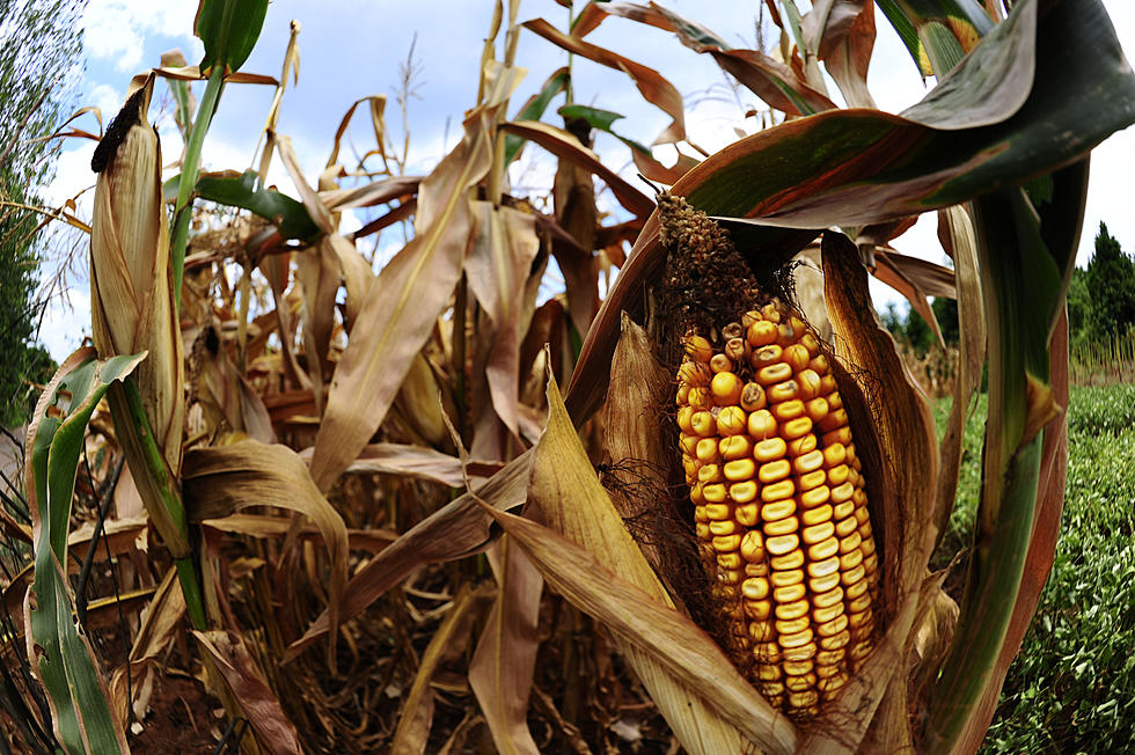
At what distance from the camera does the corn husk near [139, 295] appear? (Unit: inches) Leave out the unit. 21.2
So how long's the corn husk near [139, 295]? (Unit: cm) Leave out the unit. 24.8
